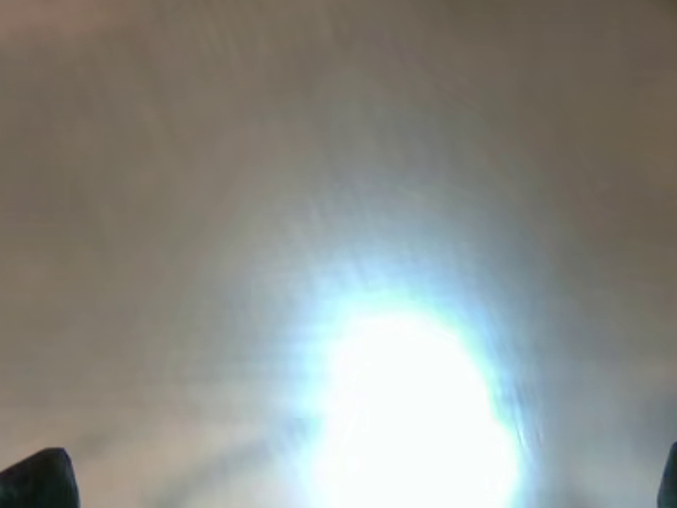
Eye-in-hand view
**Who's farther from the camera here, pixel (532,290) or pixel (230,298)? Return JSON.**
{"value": "pixel (230,298)"}

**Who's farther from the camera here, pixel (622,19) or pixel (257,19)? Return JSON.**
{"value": "pixel (257,19)"}

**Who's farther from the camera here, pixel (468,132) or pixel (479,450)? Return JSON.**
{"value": "pixel (479,450)"}

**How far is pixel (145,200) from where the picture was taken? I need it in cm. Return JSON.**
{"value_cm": 25.0}

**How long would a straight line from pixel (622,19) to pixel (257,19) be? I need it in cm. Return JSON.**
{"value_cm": 12.4}

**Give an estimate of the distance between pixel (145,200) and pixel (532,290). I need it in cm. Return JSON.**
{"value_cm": 15.9}

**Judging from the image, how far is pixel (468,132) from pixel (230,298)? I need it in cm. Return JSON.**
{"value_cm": 11.8}

